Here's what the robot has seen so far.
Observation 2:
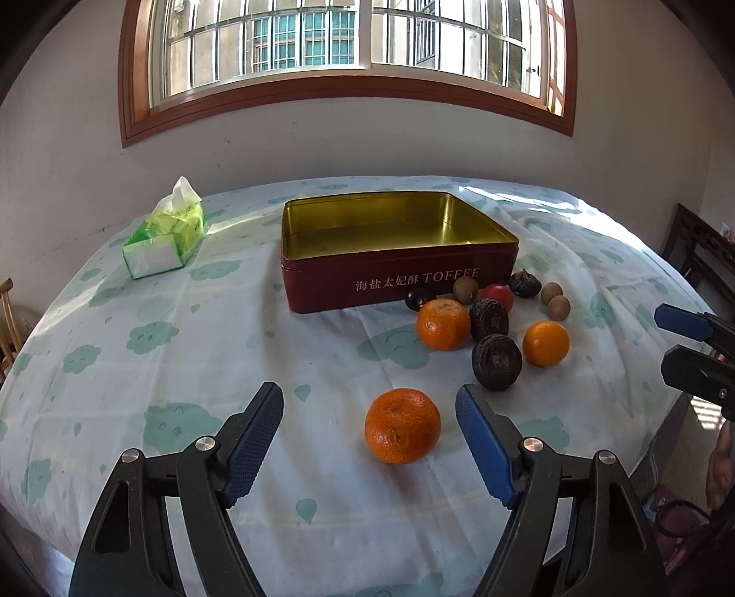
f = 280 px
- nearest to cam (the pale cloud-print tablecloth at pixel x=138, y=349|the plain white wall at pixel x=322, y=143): pale cloud-print tablecloth
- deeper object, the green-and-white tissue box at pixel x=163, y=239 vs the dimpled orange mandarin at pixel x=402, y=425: green-and-white tissue box
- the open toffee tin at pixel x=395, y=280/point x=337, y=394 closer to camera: point x=337, y=394
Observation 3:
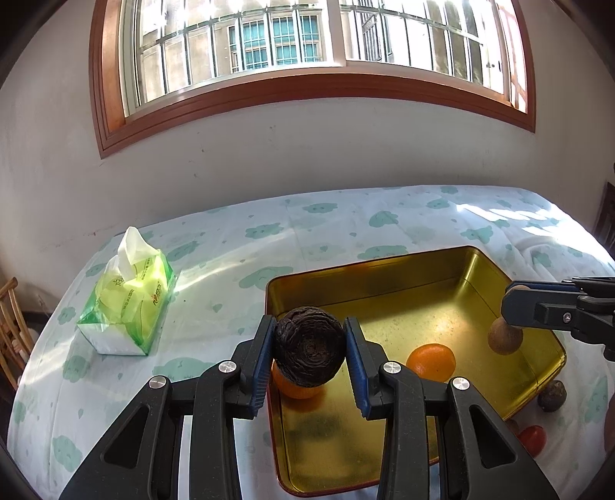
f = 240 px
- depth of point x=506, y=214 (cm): 38.9
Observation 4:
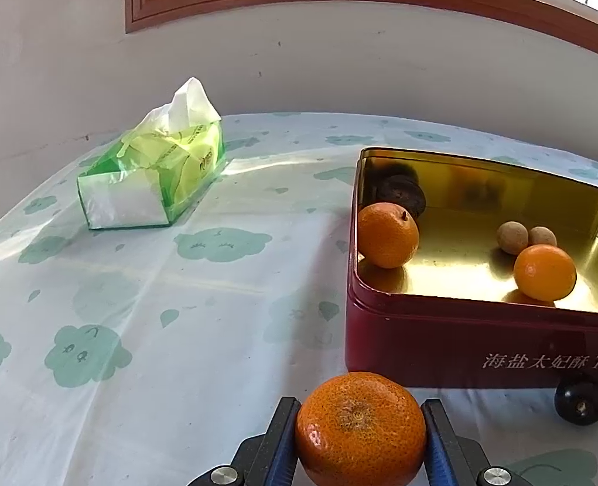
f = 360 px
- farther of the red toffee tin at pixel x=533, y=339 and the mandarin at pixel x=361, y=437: red toffee tin
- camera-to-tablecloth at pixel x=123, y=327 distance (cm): 18.7
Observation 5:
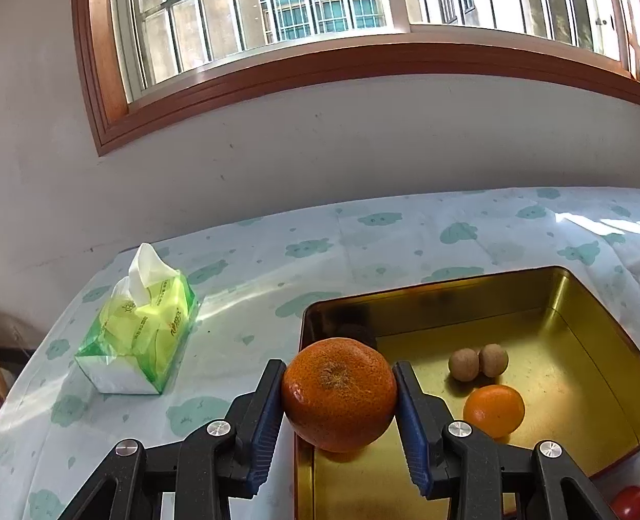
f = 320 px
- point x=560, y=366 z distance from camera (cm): 18.9
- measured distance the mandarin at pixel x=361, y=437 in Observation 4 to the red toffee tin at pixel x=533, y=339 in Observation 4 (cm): 8.7
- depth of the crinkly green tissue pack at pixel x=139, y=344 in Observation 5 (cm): 23.9
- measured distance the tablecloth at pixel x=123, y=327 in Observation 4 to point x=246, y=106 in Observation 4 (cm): 63.5
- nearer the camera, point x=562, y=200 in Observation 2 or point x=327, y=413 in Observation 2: point x=327, y=413 in Observation 2
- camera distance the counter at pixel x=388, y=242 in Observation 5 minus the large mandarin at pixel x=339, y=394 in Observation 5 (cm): 31.7
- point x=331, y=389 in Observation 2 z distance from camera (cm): 18.1
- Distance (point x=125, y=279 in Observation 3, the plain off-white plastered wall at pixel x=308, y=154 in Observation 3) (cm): 50.8
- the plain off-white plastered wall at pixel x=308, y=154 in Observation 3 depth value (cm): 56.8
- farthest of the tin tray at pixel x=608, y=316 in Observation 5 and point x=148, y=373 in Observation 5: point x=148, y=373 in Observation 5
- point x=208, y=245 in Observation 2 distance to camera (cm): 35.6
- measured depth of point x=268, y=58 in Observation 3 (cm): 56.0
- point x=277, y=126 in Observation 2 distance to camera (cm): 61.9
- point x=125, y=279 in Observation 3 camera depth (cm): 20.4
